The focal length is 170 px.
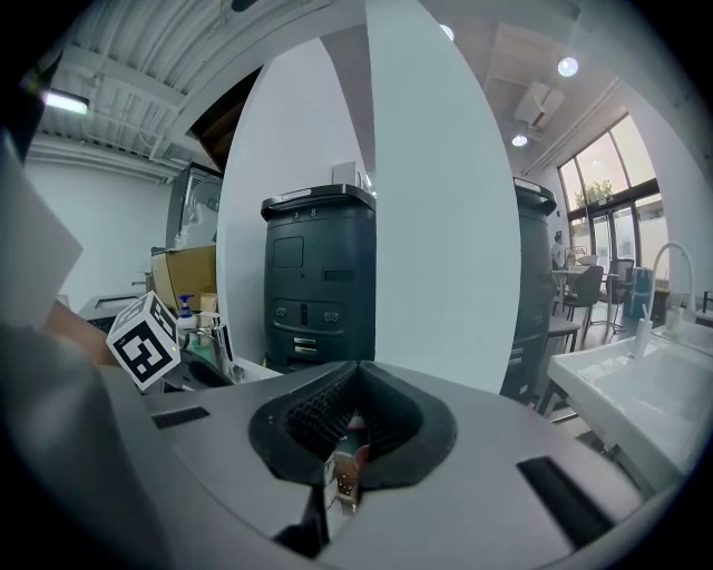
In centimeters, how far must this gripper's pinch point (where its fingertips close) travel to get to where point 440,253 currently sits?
18.5

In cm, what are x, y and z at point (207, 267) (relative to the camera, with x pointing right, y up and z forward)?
(-78.0, 6.4, 70.0)

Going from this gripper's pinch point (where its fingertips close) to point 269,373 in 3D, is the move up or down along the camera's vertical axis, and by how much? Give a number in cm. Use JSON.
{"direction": "down", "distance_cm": 14.5}

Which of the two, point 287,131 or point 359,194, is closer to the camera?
point 359,194

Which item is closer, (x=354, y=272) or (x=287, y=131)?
(x=354, y=272)

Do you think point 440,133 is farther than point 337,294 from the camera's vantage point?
No

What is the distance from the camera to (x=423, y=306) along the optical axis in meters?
0.228

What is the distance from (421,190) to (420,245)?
8.0 centimetres

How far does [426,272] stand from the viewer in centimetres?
22.4

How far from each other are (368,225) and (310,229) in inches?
8.98

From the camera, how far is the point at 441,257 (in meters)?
0.216

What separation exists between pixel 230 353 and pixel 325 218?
1.742 ft

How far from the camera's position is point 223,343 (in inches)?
11.12

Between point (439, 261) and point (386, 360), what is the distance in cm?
16.9

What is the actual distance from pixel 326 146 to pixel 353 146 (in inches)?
49.93

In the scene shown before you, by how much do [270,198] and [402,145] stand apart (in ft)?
2.008

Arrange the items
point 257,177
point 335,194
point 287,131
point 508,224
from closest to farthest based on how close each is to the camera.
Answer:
point 508,224 < point 335,194 < point 257,177 < point 287,131

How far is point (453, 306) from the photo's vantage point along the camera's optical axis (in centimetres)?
21.6

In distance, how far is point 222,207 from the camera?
26.78 inches

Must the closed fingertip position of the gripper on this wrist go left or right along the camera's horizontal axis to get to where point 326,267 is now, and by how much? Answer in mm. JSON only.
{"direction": "left", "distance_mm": 111}

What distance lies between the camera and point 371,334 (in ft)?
2.162

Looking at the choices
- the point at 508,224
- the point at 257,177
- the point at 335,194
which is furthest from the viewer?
the point at 257,177

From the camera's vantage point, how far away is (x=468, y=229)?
0.666 feet

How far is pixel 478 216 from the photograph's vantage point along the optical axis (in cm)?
19.7

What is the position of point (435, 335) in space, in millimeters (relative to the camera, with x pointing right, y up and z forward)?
(111, -81, 226)

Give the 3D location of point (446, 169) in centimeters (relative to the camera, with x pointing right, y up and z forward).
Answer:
(12.7, 16.0, 20.3)

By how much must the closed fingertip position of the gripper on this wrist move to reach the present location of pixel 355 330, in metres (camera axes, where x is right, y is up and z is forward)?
(-0.003, -0.135, 0.511)
